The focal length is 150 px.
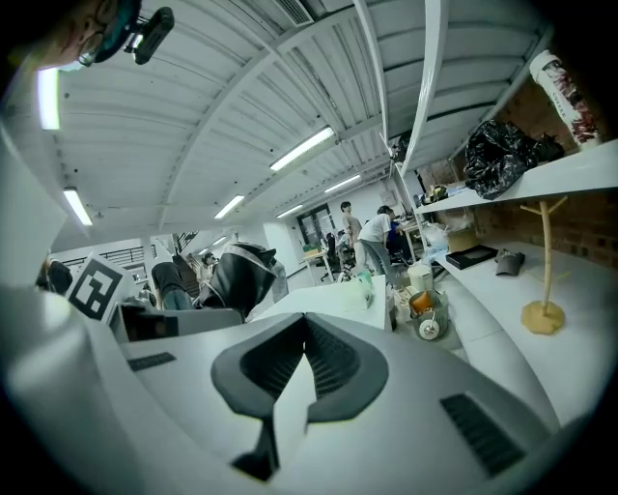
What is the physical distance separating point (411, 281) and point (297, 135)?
2.793 m

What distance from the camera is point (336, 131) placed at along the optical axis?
2.273 m

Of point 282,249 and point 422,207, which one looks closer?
point 422,207

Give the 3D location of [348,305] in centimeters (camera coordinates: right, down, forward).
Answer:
(13.8, 21.7, 48.0)

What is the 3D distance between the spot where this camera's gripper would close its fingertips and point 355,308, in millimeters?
434

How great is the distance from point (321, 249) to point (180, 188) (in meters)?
3.368

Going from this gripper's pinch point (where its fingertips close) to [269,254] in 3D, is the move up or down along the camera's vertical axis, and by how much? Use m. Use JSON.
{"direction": "up", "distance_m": 0.037}

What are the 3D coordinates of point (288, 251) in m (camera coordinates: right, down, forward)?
(-0.725, 0.270, 5.088)

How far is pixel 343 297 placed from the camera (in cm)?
49.5

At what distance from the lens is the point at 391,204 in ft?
14.524

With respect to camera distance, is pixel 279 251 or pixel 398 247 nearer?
pixel 398 247

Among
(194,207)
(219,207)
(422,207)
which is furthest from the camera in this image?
(219,207)

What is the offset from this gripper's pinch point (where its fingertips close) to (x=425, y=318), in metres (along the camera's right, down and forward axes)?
(0.837, 0.478, 0.704)

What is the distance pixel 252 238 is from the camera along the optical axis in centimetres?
492.7

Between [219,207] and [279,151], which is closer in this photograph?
[279,151]

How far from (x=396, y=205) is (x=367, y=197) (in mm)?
1013

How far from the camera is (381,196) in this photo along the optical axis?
4502 millimetres

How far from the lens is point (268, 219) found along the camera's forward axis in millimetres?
5009

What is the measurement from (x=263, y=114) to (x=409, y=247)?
3156 mm

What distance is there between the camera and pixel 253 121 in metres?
1.603

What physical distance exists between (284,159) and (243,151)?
740 millimetres

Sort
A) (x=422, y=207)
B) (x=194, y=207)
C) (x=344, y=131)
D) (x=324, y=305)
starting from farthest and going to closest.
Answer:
(x=194, y=207) → (x=344, y=131) → (x=422, y=207) → (x=324, y=305)

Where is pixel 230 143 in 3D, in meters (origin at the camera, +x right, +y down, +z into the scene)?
(-1.212, -1.554, 1.833)

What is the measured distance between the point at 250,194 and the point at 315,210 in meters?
2.257

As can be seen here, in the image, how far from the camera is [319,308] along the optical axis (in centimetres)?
59.2

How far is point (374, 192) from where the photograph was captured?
458.0 centimetres

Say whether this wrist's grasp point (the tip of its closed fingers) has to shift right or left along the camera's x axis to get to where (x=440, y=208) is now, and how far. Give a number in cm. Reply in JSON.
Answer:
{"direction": "right", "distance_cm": 77.2}
